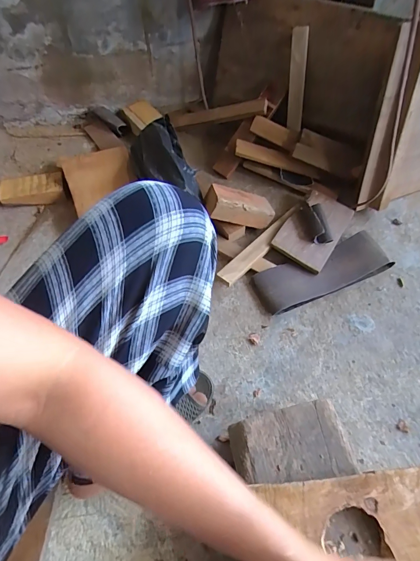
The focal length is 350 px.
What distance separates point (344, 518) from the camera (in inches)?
15.75

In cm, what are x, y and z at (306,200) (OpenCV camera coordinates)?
(22.6, -18.8, 81.1)

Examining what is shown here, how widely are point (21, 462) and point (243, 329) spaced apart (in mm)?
464

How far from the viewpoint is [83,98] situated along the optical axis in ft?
3.34

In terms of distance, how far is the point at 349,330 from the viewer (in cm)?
68.1

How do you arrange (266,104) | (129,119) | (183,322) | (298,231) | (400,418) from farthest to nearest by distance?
(129,119) → (266,104) → (298,231) → (400,418) → (183,322)

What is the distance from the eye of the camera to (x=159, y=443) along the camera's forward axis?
0.23 meters

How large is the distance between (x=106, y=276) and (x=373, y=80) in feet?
2.58

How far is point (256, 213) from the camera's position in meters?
0.76

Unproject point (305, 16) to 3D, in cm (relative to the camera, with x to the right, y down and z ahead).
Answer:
(22.2, -61.4, 80.7)

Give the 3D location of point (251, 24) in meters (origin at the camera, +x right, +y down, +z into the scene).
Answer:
(0.106, -0.647, 0.876)

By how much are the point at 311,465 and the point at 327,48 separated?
87.5cm

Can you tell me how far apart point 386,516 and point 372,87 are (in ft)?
2.63

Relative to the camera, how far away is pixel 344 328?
2.244 feet

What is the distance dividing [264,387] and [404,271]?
40.8 cm

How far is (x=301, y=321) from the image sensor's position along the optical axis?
0.69 metres

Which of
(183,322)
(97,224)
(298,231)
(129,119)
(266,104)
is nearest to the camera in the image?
(97,224)

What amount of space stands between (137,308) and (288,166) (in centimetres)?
70.7

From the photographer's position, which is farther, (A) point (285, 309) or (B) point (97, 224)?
(A) point (285, 309)

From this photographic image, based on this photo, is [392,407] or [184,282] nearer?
[184,282]

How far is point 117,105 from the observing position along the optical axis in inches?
40.10

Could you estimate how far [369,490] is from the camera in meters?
0.41

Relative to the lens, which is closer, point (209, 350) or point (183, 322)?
point (183, 322)
